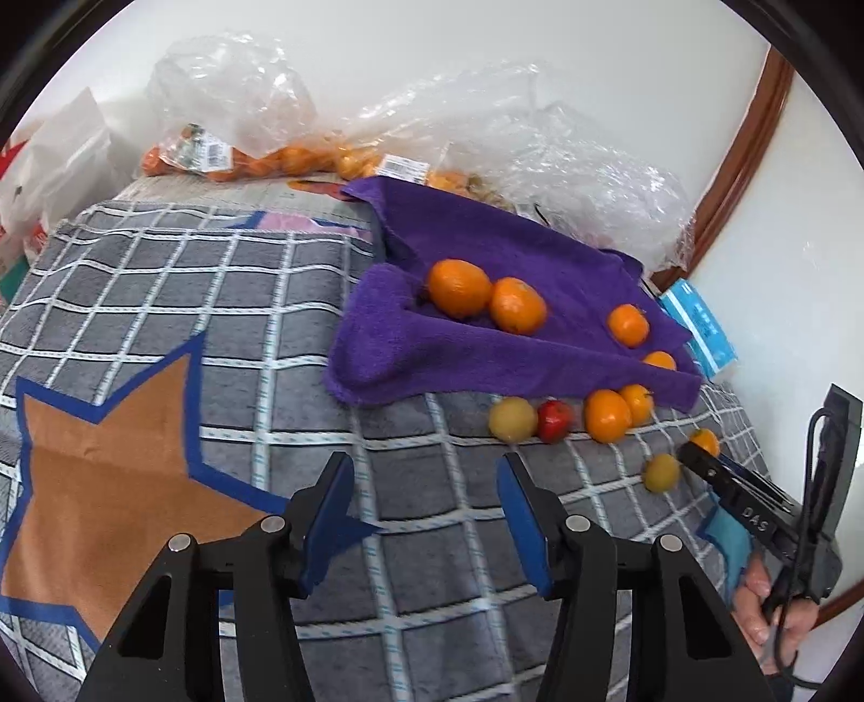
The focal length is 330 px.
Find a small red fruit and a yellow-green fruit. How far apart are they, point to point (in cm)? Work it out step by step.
Small red fruit: at (556, 415), depth ≈ 17.0 cm
Yellow-green fruit: at (511, 418), depth ≈ 15.9 cm
Gap across the image ≈ 2.9 cm
Depth gap = 17.0 − 15.9 = 1.1 cm
Straight-line distance = √(gap across the image² + depth gap²) = √(2.9² + 1.1²) = 3.1 cm
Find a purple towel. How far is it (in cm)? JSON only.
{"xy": [397, 347], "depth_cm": 14.3}
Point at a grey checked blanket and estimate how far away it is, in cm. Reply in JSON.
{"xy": [427, 613], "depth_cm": 9.7}
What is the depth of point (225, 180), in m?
0.25
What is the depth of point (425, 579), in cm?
10.7
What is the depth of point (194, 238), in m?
0.18
